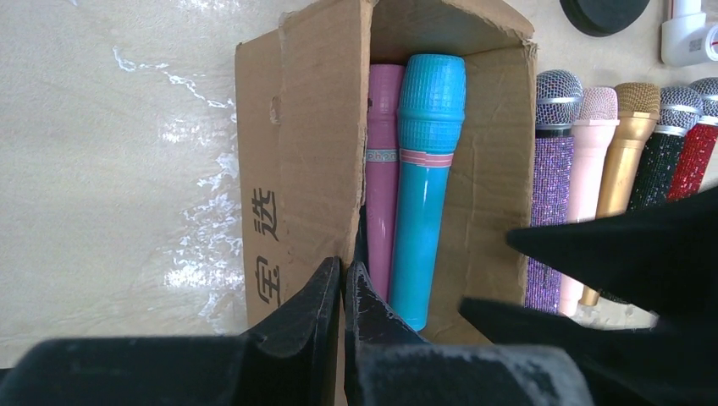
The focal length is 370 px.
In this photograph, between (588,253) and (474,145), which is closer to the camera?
(588,253)

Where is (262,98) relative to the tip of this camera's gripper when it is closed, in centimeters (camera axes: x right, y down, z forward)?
(-5.0, -8.4, 5.8)

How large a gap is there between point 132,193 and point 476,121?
0.255 metres

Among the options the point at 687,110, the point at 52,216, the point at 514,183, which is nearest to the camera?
the point at 514,183

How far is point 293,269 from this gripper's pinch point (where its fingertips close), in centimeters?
4.7

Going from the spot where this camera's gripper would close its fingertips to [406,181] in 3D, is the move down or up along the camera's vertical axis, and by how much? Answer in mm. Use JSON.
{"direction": "up", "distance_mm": 40}

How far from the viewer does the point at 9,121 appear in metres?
0.244

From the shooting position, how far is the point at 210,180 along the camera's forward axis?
28.6cm

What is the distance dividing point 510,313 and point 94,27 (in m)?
0.314

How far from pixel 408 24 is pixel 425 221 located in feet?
0.414

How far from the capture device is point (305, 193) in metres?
0.168

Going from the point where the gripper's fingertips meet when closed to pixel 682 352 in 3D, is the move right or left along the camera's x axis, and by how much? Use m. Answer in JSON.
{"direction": "right", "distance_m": 0.098}

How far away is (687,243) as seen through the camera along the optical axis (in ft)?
0.472

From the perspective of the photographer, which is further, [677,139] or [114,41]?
[677,139]

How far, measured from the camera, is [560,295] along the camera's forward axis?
37.3cm

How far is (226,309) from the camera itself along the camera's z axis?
307 mm

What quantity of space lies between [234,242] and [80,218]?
0.110m

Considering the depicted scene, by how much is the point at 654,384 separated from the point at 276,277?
0.170 m

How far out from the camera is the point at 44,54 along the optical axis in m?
0.243

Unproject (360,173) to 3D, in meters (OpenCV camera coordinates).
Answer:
(-0.001, -0.011, 0.134)

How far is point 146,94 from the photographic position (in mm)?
263

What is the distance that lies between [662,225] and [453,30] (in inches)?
5.34

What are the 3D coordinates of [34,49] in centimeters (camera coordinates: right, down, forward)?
(-21.9, -10.3, 24.1)

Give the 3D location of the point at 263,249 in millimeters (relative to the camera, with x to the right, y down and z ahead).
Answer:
(-61, 28, 224)

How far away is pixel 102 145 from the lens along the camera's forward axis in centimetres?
26.1

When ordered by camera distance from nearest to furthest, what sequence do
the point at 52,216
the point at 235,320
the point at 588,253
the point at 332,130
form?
the point at 332,130, the point at 588,253, the point at 52,216, the point at 235,320
